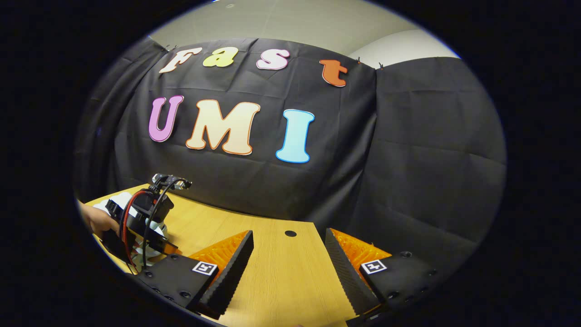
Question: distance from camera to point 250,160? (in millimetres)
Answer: 672 mm.

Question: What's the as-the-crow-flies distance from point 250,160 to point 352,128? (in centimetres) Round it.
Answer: 59 cm.

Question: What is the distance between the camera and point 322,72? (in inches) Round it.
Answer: 28 in.

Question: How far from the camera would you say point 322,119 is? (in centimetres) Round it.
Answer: 72 cm.

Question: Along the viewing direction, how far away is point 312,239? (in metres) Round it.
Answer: 0.60 m.

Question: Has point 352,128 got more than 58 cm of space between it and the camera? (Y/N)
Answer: Y.

